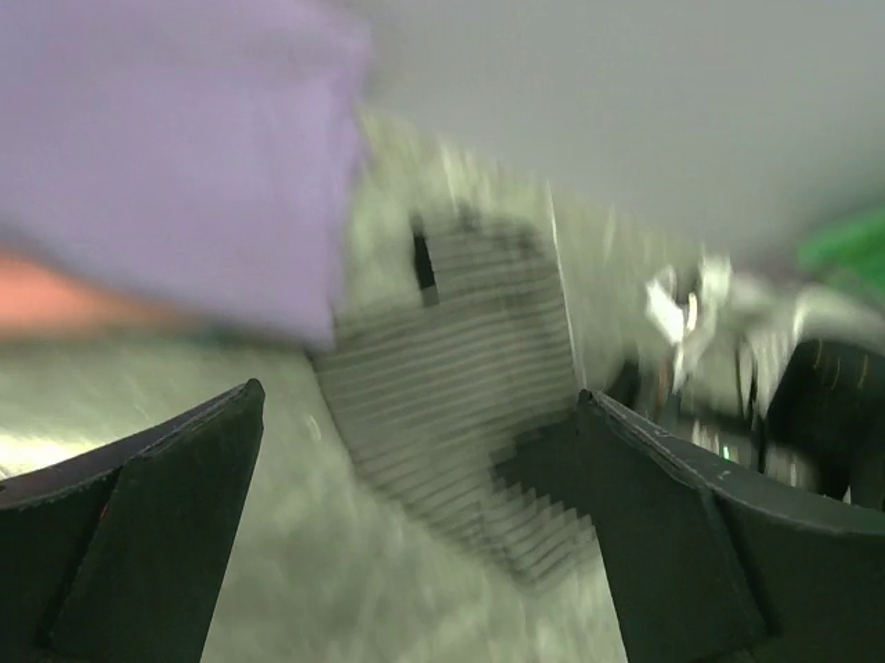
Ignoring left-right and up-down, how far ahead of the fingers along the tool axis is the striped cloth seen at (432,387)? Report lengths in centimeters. 15.5
